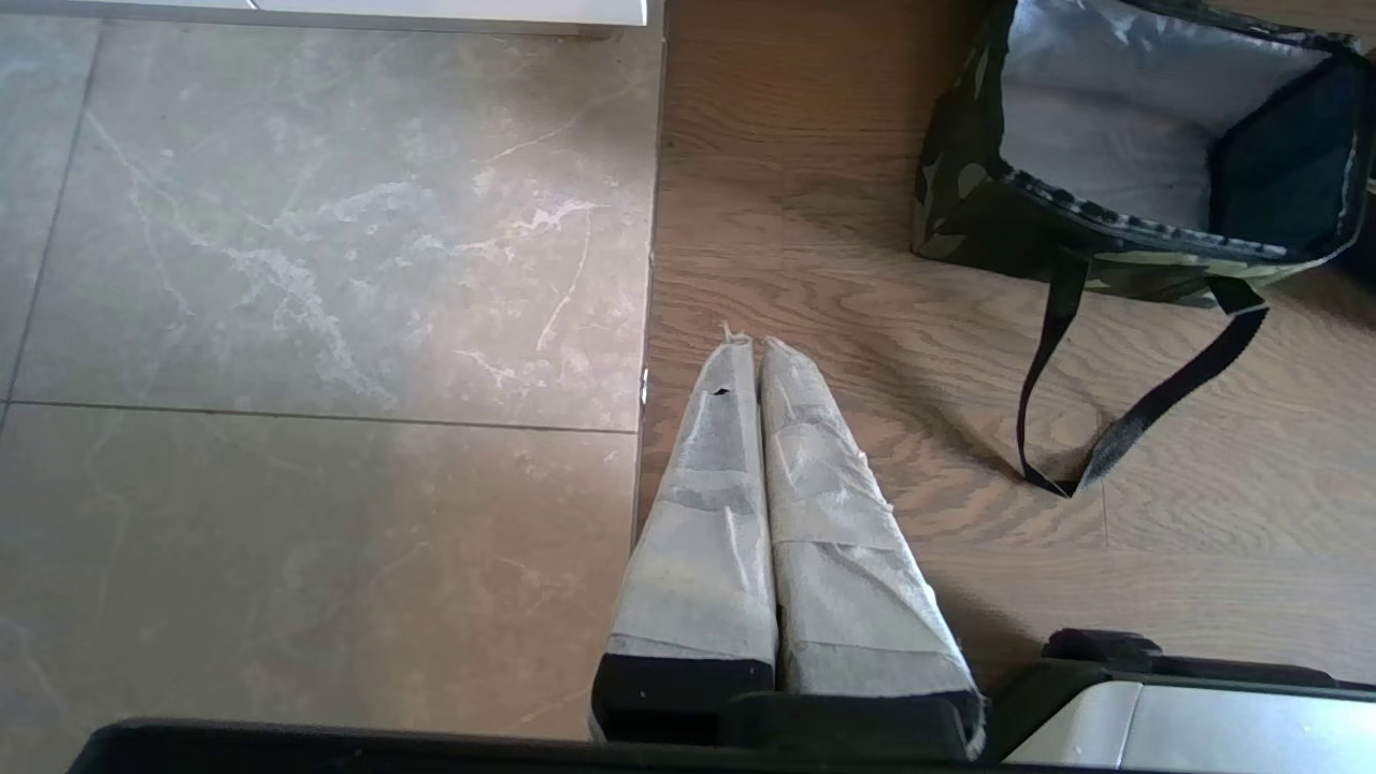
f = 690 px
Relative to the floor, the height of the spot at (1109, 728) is 244mm.
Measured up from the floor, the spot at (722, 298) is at 0mm.
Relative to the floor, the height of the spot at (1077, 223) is 158mm.
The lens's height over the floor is 645mm.
